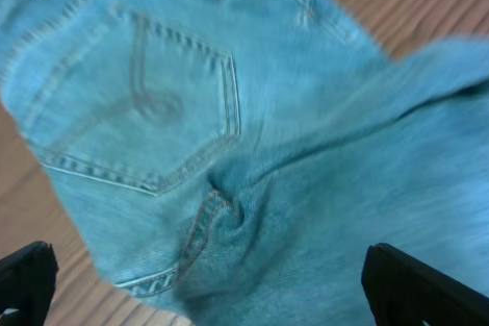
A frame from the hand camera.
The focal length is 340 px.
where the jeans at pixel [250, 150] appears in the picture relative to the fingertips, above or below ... Above.
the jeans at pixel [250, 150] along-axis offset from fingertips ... 5 inches.
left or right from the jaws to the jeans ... Right.
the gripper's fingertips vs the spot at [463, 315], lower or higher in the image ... Higher.
